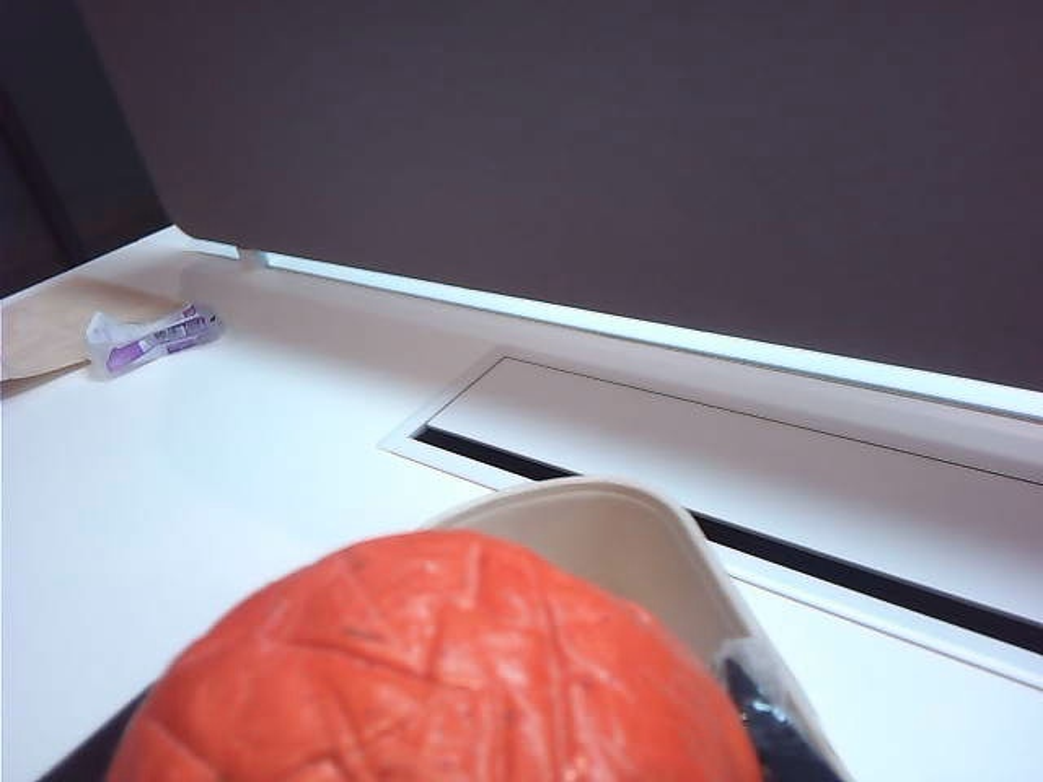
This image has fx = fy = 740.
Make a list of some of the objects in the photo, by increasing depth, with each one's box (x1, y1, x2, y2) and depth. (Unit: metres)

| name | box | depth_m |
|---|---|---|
| beige plastic bowl | [430, 477, 843, 774] | 0.279 |
| dark gray partition panel | [81, 0, 1043, 389] | 0.324 |
| purple plastic packet | [86, 305, 223, 376] | 0.522 |
| brown paper | [0, 275, 181, 381] | 0.594 |

